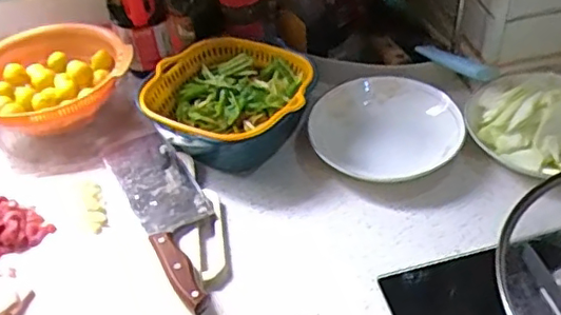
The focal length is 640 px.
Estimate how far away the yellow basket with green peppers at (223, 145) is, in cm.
86.8
